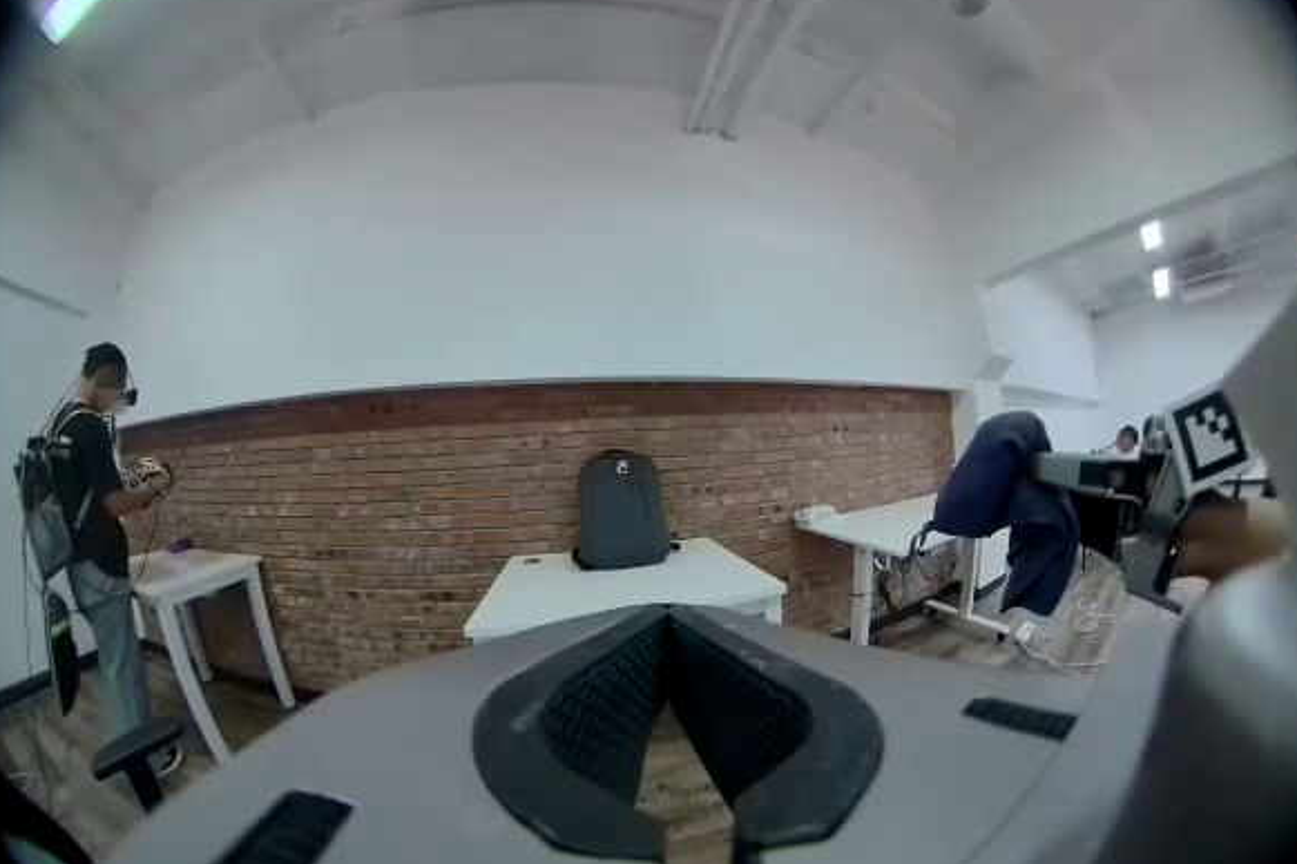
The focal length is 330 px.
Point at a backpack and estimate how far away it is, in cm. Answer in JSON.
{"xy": [619, 485], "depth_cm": 114.2}
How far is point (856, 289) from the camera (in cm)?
143.8
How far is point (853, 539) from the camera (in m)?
1.111
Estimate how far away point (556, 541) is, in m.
1.248
